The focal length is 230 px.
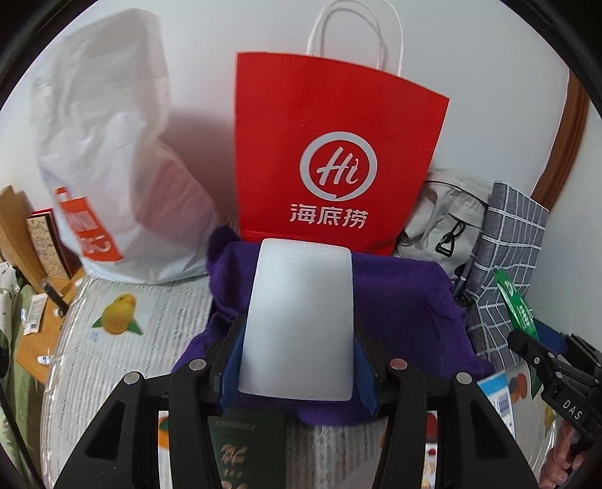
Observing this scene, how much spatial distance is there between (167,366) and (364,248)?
297 millimetres

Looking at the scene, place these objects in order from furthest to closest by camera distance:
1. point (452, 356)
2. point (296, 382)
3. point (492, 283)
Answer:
1. point (492, 283)
2. point (452, 356)
3. point (296, 382)

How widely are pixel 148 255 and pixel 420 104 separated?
337mm

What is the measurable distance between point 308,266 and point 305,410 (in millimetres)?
142

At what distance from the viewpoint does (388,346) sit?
26.3 cm

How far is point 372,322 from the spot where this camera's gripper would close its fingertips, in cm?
18.9

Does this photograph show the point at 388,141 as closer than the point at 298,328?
No

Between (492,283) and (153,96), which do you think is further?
(492,283)

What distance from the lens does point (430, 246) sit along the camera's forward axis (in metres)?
0.323

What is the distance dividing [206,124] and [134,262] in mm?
222

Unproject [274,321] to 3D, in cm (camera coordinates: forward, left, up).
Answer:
(10.7, 1.1, -2.8)

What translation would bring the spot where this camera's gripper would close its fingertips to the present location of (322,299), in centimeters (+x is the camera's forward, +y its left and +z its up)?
(-1.5, -1.3, 1.5)

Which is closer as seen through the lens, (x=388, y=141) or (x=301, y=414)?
(x=301, y=414)

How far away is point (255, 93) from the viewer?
0.173 metres

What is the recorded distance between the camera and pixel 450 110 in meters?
0.262

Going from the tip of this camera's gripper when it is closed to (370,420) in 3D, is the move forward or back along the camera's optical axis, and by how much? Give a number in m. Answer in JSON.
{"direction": "forward", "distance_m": 0.064}

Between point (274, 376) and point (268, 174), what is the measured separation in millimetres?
207

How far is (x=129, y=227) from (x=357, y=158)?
239 mm

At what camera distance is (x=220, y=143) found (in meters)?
0.307

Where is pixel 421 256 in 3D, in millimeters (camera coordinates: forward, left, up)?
(337, -201, 7)

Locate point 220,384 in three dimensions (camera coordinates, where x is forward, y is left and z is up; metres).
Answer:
(0.067, 0.026, -0.041)

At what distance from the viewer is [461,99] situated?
0.240 m

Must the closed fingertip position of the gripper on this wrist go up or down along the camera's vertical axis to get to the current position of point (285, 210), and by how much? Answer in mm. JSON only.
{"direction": "up", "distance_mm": 96}

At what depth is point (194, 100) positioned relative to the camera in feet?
0.827

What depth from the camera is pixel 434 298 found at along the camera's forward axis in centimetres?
30.2

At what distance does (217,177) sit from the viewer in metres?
0.349

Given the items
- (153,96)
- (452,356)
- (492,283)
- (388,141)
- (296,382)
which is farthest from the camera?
(492,283)
